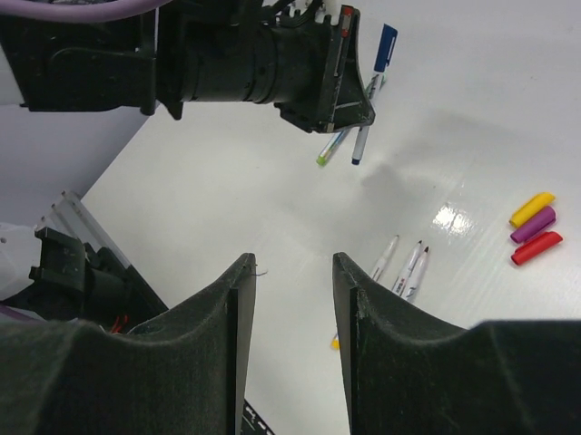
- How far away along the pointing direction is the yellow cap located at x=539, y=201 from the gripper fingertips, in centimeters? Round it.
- ~13 centimeters
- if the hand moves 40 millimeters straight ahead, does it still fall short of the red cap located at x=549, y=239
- yes
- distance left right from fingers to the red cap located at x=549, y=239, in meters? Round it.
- right: 0.22 meters
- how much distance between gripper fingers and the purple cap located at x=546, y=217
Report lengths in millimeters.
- ~278 millimeters
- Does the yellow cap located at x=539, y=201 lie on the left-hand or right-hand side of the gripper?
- right
